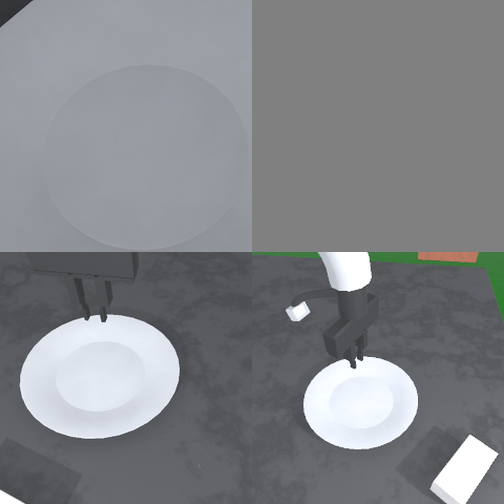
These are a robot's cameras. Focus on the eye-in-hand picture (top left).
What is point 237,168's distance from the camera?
0.227 m

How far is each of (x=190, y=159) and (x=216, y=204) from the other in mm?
45

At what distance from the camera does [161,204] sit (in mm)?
235

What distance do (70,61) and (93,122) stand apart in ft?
0.142

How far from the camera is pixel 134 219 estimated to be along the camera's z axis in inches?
9.44

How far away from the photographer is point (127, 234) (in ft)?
0.801

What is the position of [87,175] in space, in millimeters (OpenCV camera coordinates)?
(-28, 36, 225)

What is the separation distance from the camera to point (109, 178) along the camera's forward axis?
22.7 cm

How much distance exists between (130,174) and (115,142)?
27 mm

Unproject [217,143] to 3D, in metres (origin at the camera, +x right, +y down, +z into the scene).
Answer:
(0.064, 0.013, 0.220)

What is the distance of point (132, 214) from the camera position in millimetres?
238

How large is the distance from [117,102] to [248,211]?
13.1 centimetres

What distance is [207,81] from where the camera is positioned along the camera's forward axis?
0.204 m

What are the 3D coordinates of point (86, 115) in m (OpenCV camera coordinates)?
(-0.027, -0.007, 0.210)

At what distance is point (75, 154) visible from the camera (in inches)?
8.63

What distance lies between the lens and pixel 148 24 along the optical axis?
184 mm
